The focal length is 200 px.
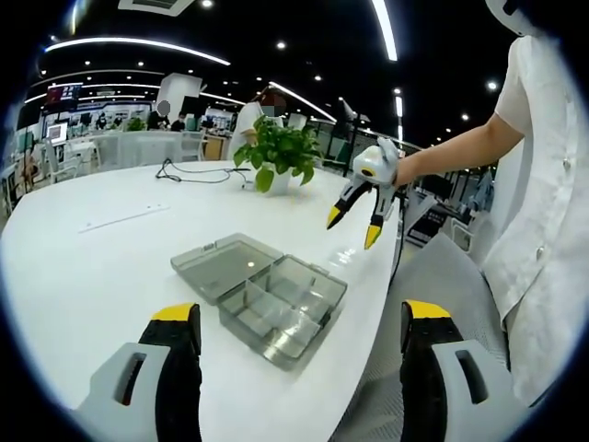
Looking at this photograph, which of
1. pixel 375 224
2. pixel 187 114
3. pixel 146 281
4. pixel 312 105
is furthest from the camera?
pixel 312 105

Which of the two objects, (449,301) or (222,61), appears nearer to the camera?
(449,301)

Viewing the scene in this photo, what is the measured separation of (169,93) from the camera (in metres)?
3.507

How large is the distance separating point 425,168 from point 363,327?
0.340 metres

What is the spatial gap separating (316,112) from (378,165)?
6107mm

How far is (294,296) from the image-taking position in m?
0.295

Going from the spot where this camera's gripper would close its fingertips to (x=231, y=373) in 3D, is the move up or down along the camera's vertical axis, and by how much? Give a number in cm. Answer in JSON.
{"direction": "down", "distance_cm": 10.9}

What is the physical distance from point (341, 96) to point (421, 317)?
548.6cm

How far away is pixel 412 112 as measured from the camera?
3.789 meters

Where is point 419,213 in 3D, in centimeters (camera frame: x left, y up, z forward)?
(-87.8, 4.8, 121.8)

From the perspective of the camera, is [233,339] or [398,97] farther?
[398,97]

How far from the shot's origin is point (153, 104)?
137.47 inches

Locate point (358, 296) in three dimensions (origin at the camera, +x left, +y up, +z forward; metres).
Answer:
(-0.110, -0.141, 0.327)

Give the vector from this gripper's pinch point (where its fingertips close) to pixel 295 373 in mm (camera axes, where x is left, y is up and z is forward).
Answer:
(7, -118, 57)

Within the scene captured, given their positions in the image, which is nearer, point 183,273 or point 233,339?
point 233,339

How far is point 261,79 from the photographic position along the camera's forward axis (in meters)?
4.185

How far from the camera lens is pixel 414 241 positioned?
259.8 cm

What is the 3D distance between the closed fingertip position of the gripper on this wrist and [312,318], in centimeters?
16.8

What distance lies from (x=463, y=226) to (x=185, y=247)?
271.8 centimetres

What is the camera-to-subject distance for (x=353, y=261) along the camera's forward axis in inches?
17.35

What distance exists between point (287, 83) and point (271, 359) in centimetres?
555.8

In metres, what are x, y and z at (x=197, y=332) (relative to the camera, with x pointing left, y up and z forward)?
(0.052, -0.058, 0.077)

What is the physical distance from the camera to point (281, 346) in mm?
203

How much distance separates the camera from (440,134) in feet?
13.238

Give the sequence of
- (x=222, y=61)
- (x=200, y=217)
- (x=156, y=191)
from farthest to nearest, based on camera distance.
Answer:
(x=222, y=61)
(x=156, y=191)
(x=200, y=217)

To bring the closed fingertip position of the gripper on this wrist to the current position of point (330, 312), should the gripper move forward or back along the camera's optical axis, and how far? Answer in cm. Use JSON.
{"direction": "forward", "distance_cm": 11.3}

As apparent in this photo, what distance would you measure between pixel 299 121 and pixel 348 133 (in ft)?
12.371
